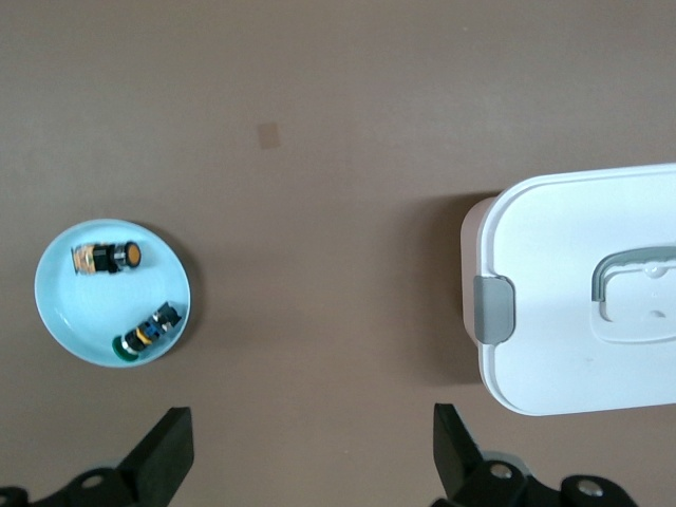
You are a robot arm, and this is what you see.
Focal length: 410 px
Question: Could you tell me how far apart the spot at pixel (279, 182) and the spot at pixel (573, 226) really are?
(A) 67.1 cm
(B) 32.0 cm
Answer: B

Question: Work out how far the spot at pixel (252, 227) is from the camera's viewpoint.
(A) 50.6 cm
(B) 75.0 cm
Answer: A

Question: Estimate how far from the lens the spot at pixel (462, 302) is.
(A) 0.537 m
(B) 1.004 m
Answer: A

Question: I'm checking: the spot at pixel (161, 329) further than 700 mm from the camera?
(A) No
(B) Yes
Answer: A

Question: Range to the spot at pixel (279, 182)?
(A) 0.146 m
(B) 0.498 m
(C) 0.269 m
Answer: B

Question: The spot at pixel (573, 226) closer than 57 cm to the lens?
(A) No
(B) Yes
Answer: B

